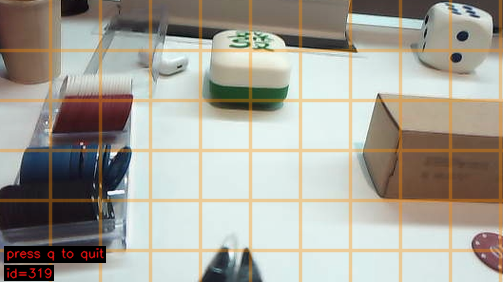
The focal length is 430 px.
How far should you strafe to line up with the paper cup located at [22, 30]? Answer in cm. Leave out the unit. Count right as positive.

-24.6

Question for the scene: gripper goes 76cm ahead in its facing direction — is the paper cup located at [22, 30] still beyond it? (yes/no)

no

